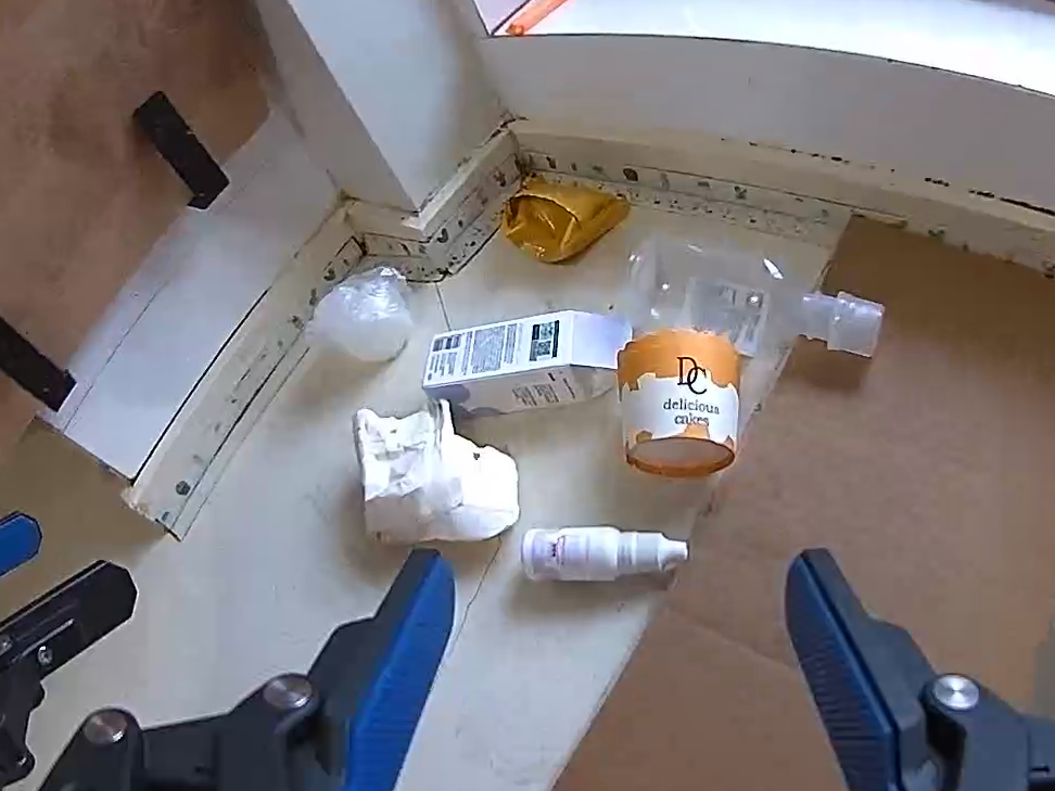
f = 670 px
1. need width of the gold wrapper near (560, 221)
Approx. 7 centimetres
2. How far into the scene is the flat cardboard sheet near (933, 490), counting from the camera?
Approx. 27 centimetres
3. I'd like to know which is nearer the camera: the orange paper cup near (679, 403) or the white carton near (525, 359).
The orange paper cup
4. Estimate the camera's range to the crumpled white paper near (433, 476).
Approx. 31 centimetres
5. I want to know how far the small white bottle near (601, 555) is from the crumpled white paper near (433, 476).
Approx. 9 centimetres
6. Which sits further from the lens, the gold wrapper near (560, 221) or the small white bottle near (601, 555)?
The gold wrapper
